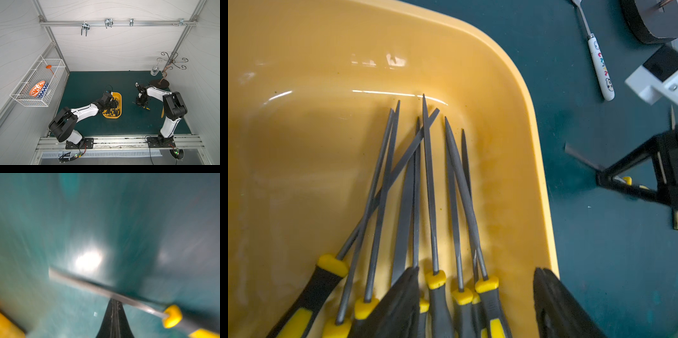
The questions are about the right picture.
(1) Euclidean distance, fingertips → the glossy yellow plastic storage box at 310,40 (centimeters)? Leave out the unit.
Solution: 13.4
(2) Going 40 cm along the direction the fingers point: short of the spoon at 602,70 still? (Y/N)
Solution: N
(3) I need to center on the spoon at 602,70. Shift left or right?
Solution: right
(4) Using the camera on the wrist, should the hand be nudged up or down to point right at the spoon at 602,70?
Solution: up
